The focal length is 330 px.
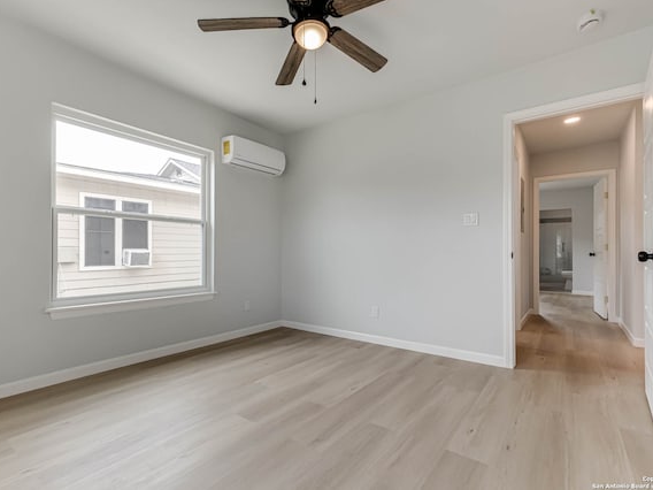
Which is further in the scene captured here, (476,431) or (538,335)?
(538,335)

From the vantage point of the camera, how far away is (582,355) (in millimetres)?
3197

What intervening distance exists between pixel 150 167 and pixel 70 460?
2.49 m

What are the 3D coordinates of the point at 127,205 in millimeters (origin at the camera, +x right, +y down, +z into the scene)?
(-1837, -365, 3021)

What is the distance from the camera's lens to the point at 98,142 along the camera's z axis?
284cm

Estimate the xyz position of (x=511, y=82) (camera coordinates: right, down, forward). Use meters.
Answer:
(1.62, -1.43, 2.93)

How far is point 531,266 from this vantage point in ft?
17.6

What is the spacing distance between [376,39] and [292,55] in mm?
765

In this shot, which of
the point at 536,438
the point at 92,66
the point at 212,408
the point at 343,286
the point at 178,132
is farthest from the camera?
the point at 343,286

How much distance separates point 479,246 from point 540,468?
1871 millimetres

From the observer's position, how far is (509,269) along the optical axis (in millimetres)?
2889

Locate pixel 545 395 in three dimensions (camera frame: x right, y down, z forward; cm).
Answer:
(153, 105, 234)

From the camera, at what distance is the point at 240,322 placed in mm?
3981

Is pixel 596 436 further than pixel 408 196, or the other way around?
pixel 408 196

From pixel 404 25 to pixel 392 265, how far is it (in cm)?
216

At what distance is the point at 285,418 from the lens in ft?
6.60

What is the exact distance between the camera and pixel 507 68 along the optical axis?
9.47ft

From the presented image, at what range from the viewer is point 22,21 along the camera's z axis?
91.2 inches

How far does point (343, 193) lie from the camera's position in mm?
4001

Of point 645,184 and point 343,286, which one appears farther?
point 343,286

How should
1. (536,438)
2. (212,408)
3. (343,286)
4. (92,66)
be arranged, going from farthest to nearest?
(343,286) → (92,66) → (212,408) → (536,438)

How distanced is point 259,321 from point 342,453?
2733mm

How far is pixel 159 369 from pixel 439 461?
2.33m
